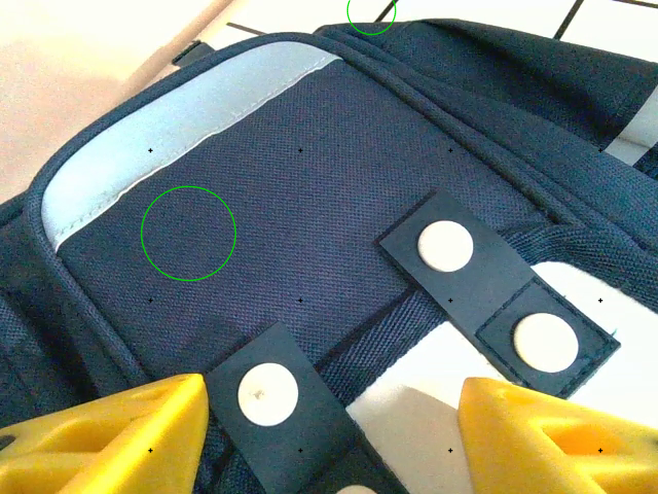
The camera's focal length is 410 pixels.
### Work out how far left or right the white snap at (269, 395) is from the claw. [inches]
The lateral offset of the white snap at (269, 395) from the gripper fingertips is 0.6 in left.

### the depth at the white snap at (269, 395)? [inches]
From where the picture was taken, the white snap at (269, 395) is about 3.8 in away.

